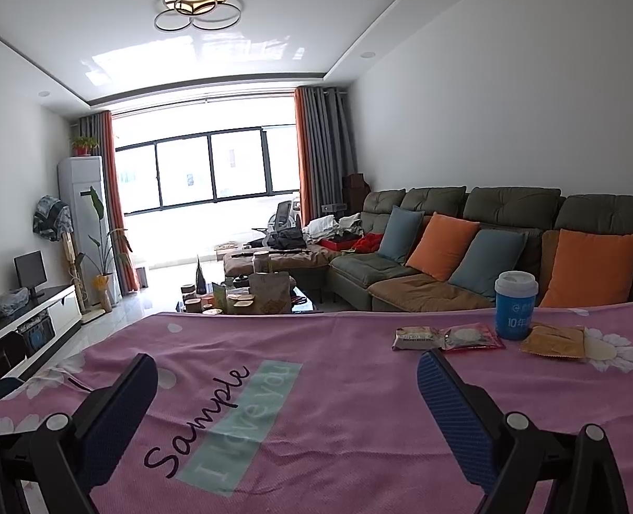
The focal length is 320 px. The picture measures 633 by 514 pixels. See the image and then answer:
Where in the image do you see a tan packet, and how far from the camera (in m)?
(553, 342), 0.298 m

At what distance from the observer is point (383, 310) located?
5.596 ft

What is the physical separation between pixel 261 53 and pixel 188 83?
101.5cm

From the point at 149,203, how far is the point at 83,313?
2.255 m

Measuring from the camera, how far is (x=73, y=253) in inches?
104.31

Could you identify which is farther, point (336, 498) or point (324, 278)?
point (324, 278)

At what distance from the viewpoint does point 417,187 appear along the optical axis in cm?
278.3

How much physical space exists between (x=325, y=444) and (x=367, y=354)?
151mm

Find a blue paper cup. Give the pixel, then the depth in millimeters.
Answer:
(515, 305), 341 millimeters

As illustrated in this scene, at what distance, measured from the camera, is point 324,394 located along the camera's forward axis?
0.298m

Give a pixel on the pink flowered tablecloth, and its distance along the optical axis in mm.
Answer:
(336, 428), 247 mm

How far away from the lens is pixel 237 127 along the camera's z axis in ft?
14.927

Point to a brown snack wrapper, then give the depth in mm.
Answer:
(418, 339), 367 mm

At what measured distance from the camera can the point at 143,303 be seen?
314.7 cm

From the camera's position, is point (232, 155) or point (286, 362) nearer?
point (286, 362)

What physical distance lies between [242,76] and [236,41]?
963mm

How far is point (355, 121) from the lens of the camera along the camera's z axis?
12.625ft

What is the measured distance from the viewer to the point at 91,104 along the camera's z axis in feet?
9.311

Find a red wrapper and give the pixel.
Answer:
[472,337]

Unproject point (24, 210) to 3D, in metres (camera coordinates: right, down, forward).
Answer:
(-2.733, -0.472, 2.072)

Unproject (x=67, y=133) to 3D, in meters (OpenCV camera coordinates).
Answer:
(-3.145, -1.635, 2.978)

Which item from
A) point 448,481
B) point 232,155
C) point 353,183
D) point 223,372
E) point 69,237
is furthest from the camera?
point 232,155
